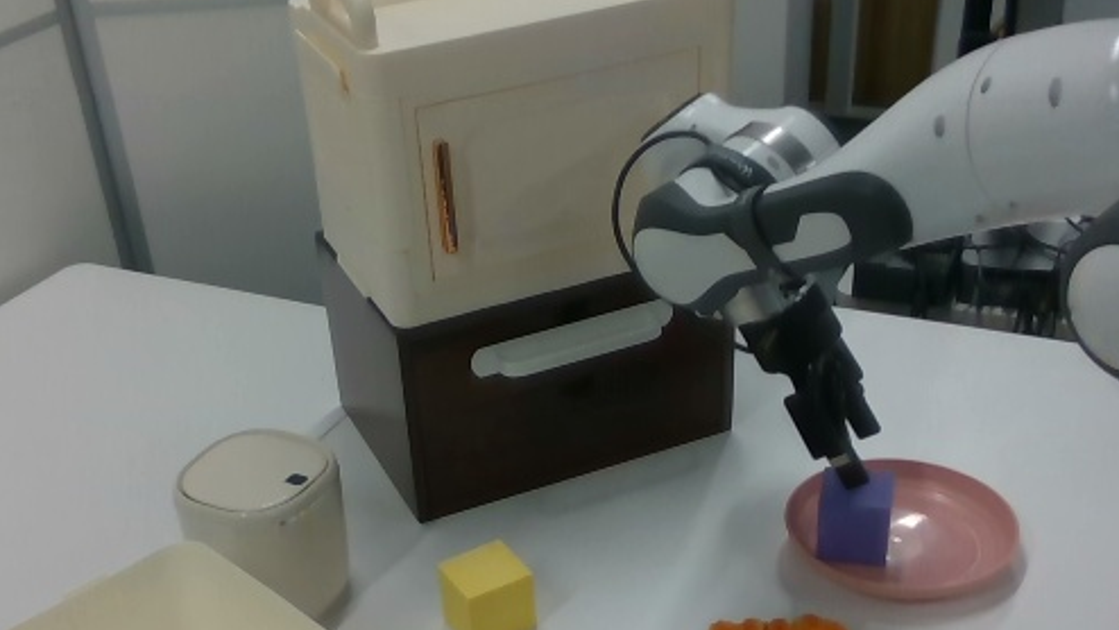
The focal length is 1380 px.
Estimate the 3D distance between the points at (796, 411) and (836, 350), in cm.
12.4
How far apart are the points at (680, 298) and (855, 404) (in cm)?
29.2
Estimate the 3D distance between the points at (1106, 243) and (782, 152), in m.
0.360
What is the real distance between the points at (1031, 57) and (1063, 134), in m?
0.054
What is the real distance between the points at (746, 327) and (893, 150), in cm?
34.5
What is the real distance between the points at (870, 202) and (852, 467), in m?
0.356
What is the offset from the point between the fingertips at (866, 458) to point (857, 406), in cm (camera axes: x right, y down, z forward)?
0.0, -4.6, 2.7
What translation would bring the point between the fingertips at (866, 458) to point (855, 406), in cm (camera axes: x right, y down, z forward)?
-0.2, -4.6, 2.7
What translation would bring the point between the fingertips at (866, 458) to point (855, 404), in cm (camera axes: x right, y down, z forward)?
-0.3, -4.8, 2.6
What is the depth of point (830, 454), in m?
1.134
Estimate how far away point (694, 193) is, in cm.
99.7
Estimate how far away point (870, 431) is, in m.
1.240
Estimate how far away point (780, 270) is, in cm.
93.8
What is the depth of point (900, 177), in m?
0.839
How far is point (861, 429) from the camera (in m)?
1.242
